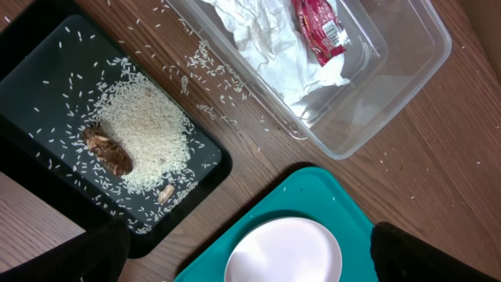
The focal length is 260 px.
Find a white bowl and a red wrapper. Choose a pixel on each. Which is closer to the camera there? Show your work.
White bowl: pixel (287, 251), depth ≈ 39.3 cm
Red wrapper: pixel (322, 30), depth ≈ 31.4 cm
Compare the depths: 31.4 < 39.3
Closer: red wrapper
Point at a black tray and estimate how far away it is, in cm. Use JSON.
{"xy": [39, 62], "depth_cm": 28.1}
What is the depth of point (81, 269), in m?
0.069
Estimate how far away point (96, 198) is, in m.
0.323
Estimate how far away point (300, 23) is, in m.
0.302
